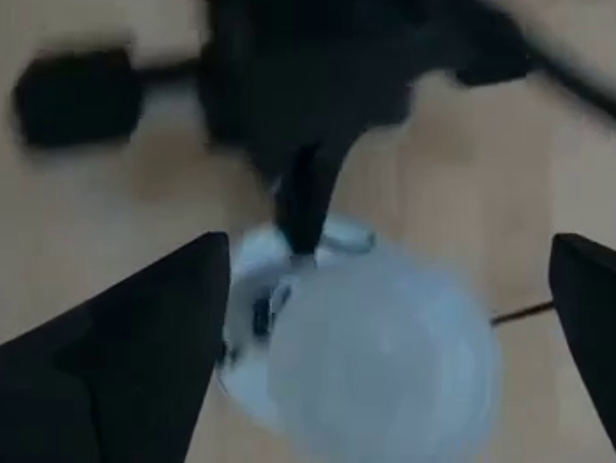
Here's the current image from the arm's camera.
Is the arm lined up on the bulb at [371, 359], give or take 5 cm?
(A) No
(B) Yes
(B)
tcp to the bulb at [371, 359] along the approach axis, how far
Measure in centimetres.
1.1 cm
